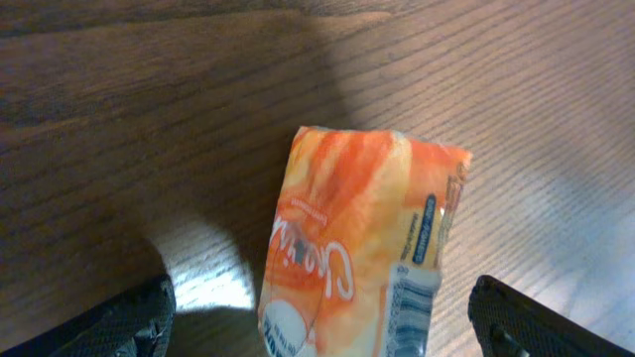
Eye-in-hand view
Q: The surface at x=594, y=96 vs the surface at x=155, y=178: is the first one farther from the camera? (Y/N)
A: Y
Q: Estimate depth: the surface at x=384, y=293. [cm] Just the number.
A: 6.0
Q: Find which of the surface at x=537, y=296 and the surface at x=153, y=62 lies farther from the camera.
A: surface at x=537, y=296
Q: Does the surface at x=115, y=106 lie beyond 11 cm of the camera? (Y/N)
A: N
